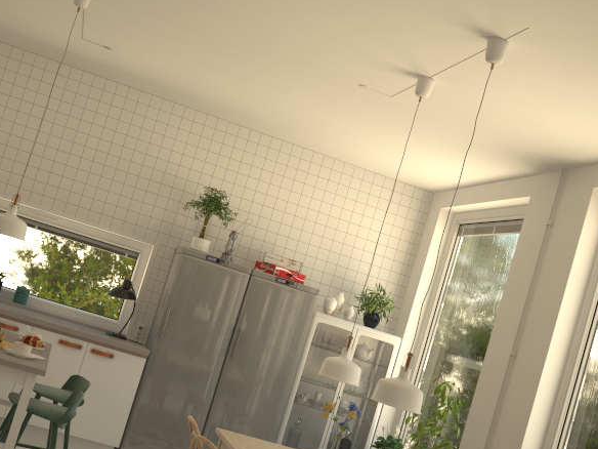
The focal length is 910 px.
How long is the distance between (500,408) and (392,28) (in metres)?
2.66

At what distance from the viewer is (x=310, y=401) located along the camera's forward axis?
723cm

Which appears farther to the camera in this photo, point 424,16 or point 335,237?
point 335,237

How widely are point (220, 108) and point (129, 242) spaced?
1.36 meters

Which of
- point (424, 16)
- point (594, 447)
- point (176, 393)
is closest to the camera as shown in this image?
point (424, 16)

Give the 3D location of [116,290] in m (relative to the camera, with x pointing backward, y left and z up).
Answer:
(-7.09, 1.44, -0.52)

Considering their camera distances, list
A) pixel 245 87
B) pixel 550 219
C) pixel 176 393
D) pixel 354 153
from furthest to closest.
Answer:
pixel 354 153, pixel 176 393, pixel 245 87, pixel 550 219

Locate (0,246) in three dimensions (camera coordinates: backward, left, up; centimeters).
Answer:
(-730, 242, -18)

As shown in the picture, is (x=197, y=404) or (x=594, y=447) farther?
(x=197, y=404)

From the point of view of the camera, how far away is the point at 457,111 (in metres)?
5.35

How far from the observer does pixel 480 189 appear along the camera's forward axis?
7.13 m

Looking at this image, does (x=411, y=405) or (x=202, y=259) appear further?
(x=202, y=259)

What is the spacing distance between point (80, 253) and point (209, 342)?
4.53ft

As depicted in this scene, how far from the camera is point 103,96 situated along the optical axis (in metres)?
7.37

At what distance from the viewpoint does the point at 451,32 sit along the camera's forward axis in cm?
415

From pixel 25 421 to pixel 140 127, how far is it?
3030 millimetres

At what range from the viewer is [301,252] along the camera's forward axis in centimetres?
773

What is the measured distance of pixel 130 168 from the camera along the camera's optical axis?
7.40m

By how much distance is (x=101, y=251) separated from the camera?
7496mm

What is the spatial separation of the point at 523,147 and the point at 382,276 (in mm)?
2491

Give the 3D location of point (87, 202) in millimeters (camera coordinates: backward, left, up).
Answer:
(-7309, 1709, 177)

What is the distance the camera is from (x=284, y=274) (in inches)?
285

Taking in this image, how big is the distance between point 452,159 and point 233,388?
2.41 m
